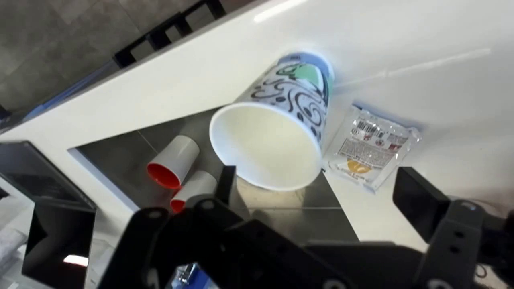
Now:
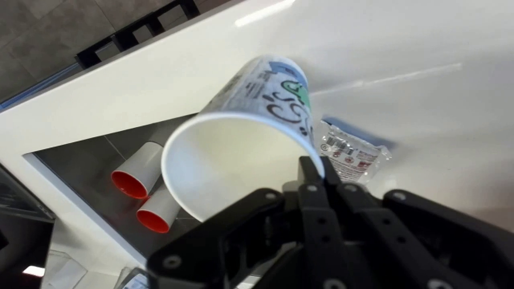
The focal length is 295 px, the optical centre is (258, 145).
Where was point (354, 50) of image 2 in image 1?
[385, 36]
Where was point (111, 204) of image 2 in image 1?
[145, 195]
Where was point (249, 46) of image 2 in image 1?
[283, 37]
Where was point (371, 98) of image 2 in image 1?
[402, 81]
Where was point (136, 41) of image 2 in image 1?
[169, 41]
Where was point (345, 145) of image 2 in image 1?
[375, 128]
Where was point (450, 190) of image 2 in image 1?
[481, 169]
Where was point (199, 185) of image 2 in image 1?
[244, 165]
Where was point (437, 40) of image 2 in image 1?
[467, 22]
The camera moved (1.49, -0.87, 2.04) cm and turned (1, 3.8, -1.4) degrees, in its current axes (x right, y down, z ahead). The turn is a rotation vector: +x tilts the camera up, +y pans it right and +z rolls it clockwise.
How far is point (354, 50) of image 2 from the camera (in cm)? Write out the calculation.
Match in image 1: (385, 36)
Lens distortion: small
Corrected for the turn = (385, 36) rotated by (-1, -3.8, 1.4) degrees = (364, 47)
Parallax in x = 364 − 354 = 10 px
Pixels from centre = 364 − 258 = 106 px
Depth = (focal length × move right − pixels from centre × move ahead) / parallax = (295 × 1.49 − 106 × 2.04) / 10 = (439.55 − 216.24) / 10 = 223.31 / 10 = 22.3 cm
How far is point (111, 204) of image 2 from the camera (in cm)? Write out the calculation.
Match in image 1: (145, 195)
Lens distortion: small
Corrected for the turn = (145, 195) rotated by (-1, -3.8, 1.4) degrees = (120, 199)
Parallax in x = 120 − 111 = 9 px, too small to triangulate
Depth by eye ≈ 72.9 cm
